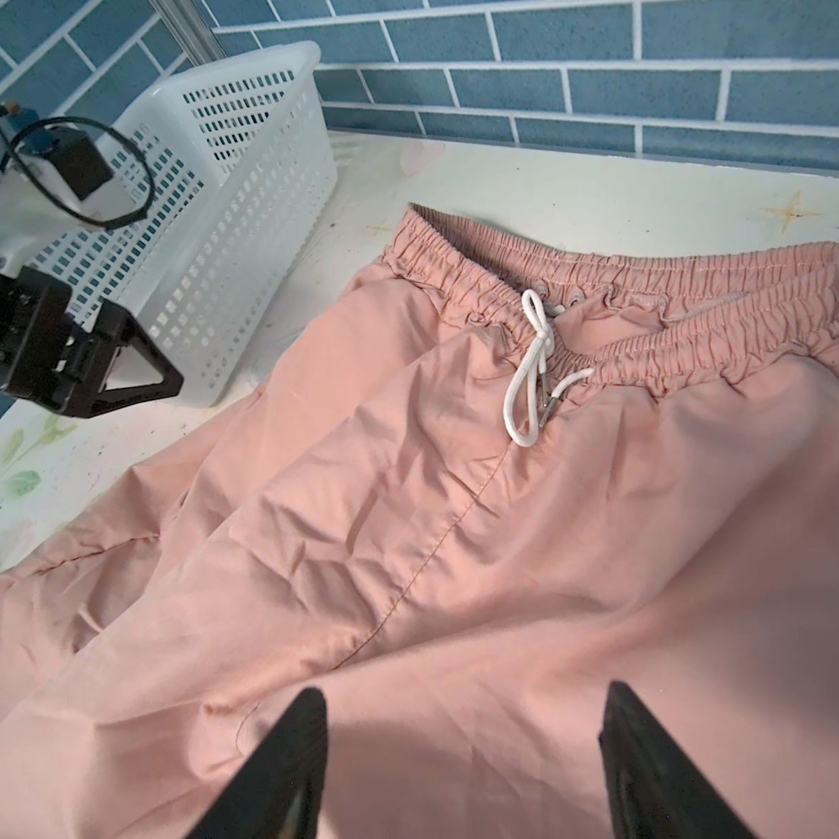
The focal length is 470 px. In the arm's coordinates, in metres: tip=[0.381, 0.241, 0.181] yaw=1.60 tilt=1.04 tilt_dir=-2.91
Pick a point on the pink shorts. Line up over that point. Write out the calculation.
Pink shorts: at (721, 546)
Where the gripper would land: (559, 725)
Gap right in the image ≈ 0.090 m
Gap up in the image ≈ 0.072 m
Image right, in the arm's axes = (cos(yaw), sin(yaw)) = (cos(1.60), sin(1.60)) = (-0.029, 1.000)
Image up, in the arm's axes = (-sin(yaw), cos(yaw)) = (-1.000, -0.029)
Move = gap right · image right + gap up · image up = 0.090 · (-0.029, 1.000) + 0.072 · (-1.000, -0.029) = (-0.075, 0.088) m
New position = tip + move = (0.381, 0.241) + (-0.075, 0.088) = (0.306, 0.329) m
Distance to move = √((-0.075)² + 0.088²) = 0.116 m
Lined up before moving (within 0.02 m)? 0.116 ≥ 0.02, so no
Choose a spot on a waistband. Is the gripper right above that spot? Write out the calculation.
Waistband: at (744, 307)
Where the gripper would land: (559, 725)
Gap right in the image ≈ 0.131 m
Gap up in the image ≈ 0.190 m
Image right, in the arm's axes = (cos(yaw), sin(yaw)) = (cos(1.60), sin(1.60)) = (-0.029, 1.000)
Image up, in the arm's axes = (-sin(yaw), cos(yaw)) = (-1.000, -0.029)
Move = gap right · image right + gap up · image up = 0.131 · (-0.029, 1.000) + 0.190 · (-1.000, -0.029) = (-0.194, 0.125) m
New position = tip + move = (0.381, 0.241) + (-0.194, 0.125) = (0.187, 0.366) m
Distance to move = √((-0.194)² + 0.125²) = 0.231 m
Lined up (within 0.02 m)? 0.231 ≥ 0.02, so no
